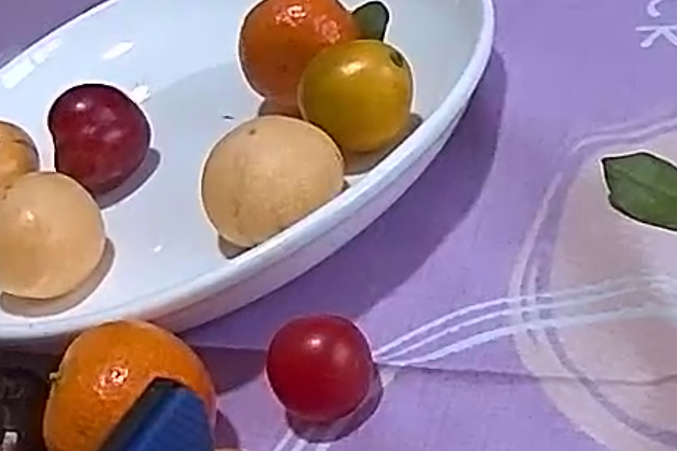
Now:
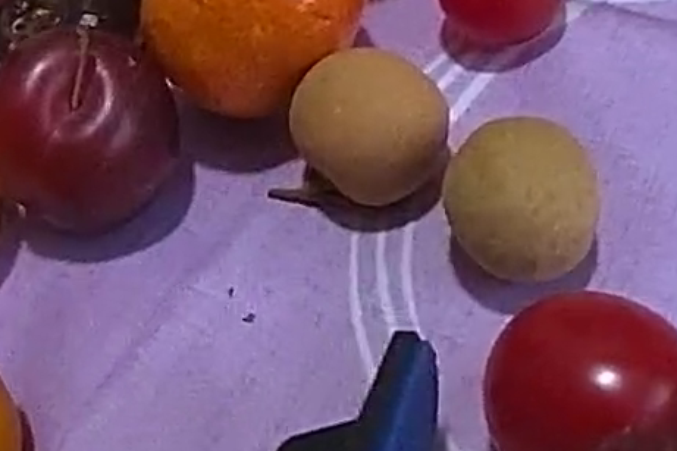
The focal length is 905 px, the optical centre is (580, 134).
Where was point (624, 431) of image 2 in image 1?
out of view
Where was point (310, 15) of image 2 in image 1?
hidden
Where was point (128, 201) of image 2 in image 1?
out of view
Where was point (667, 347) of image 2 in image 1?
out of view
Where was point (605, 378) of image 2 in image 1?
out of view
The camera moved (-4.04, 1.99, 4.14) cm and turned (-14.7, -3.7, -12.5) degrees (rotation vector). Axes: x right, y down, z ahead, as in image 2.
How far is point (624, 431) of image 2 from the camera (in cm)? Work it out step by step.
Match in image 1: out of view, so can't triangulate
Depth by eye: about 10.9 cm
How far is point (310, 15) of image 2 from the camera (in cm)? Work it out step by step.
Match in image 1: hidden, so can't triangulate
Depth by eye: about 16.1 cm
